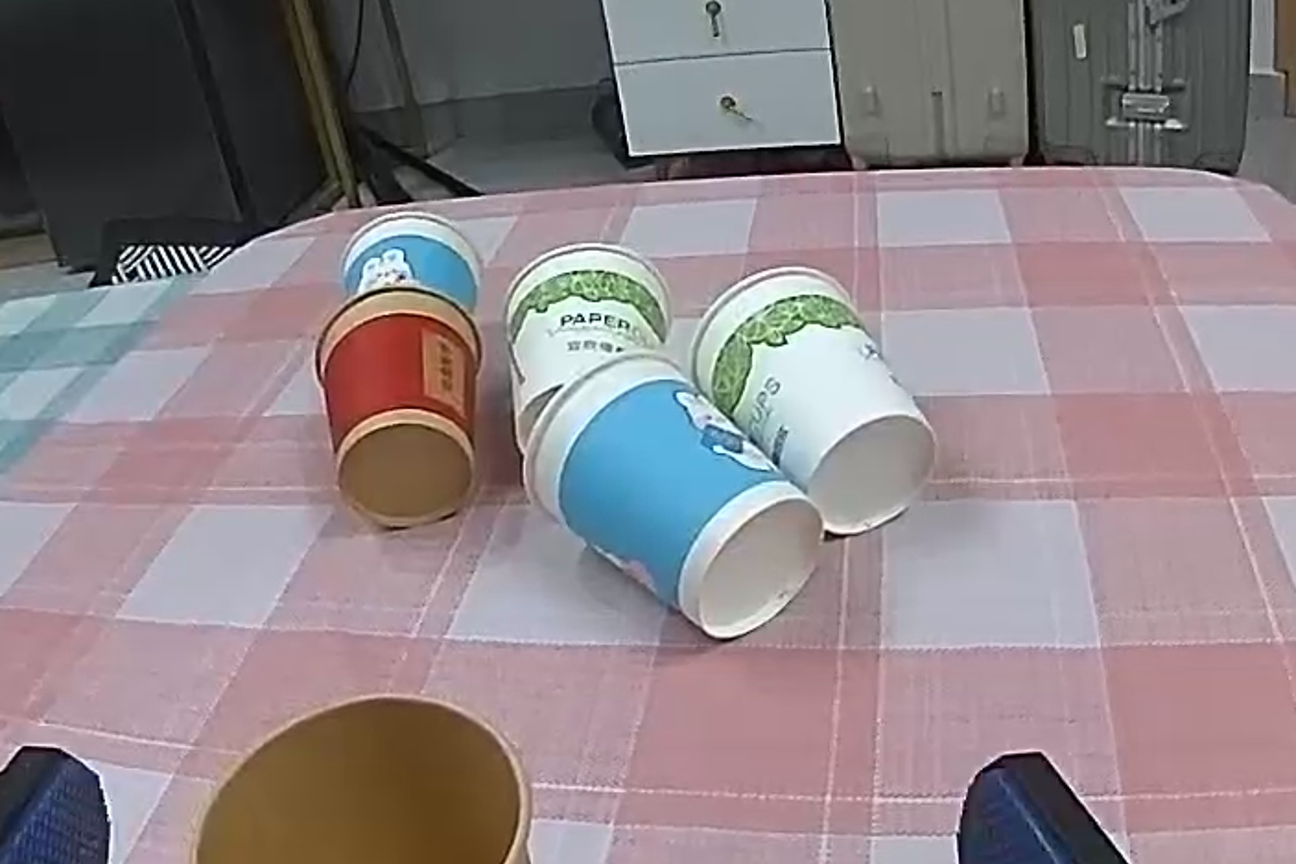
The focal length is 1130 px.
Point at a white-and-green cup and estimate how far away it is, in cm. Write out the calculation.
Position in the image: (793, 361)
Edges: (730, 291), (914, 496)
Size in pixels = √((914 − 730)² + (496 − 291)²) = 275 px
Actual size ≈ 10.5 cm
Depth = focal length × actual size / size in pixels = 1130 × 10.5 / 275 = 43.1 cm
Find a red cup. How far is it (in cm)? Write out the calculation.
Position in the image: (393, 352)
Edges: (325, 408), (474, 408)
Size in pixels = 474 − 325 = 149 px
Actual size ≈ 6.3 cm
Depth = focal length × actual size / size in pixels = 1130 × 6.3 / 149 = 47.8 cm
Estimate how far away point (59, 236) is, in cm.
238.5
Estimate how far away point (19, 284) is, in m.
2.43
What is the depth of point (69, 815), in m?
0.11
